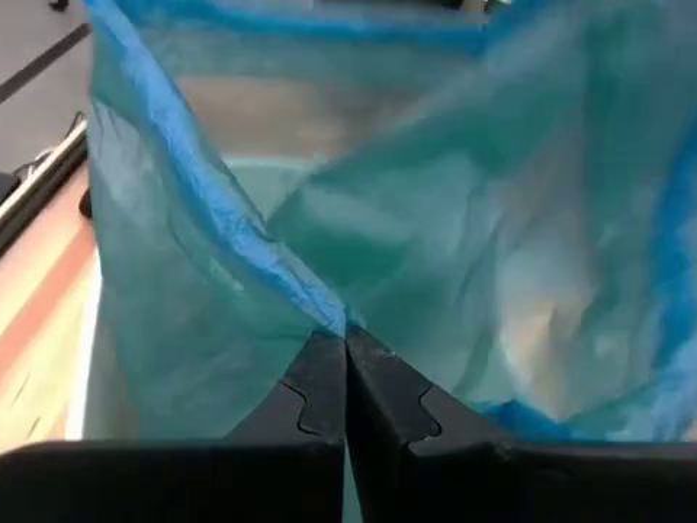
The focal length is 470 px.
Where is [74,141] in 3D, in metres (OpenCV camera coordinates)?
(-0.361, -0.158, 0.589)

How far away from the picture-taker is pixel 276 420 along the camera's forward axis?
6.2 cm

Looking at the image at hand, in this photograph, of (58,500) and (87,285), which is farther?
(87,285)

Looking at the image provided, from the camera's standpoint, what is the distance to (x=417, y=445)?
5.9 centimetres

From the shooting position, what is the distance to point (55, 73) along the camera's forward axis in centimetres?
194.2

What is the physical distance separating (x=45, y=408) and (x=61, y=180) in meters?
0.298

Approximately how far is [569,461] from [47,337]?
51.3cm

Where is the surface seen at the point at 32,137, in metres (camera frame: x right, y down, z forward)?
(-1.190, -0.469, 1.667)

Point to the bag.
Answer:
[420,262]

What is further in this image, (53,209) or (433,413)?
(53,209)

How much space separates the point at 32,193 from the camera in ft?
1.724

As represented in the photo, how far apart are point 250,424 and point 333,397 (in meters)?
0.014

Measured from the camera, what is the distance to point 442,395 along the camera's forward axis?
0.236 feet

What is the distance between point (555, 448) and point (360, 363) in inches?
1.93

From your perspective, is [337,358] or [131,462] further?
[337,358]

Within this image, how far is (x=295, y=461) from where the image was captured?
0.034m

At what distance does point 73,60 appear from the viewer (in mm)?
2030

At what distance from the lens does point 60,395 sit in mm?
408
